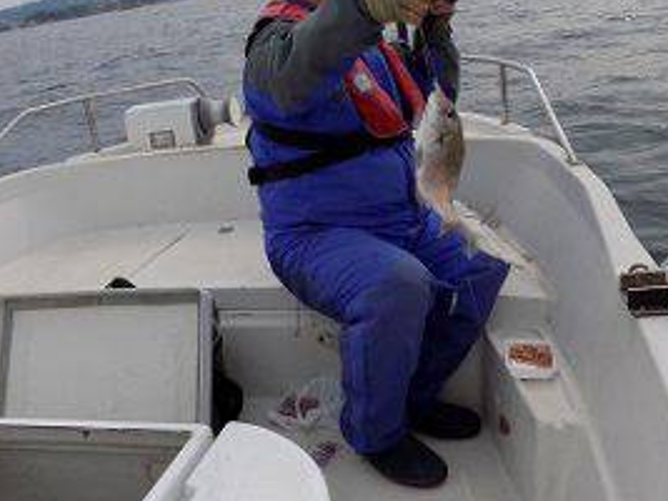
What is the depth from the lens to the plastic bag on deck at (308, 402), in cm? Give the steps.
Edge pixels: (267, 414), (341, 404)
True size across the view ≈ 32.3 cm
Size in the image = sqrt((341 - 267)^2 + (414 - 404)^2) = 75 px
Focal length ≈ 800 px
Distance from the camera = focal length * true size / size in the image = 800 * 32.3 / 75 = 344.5 cm
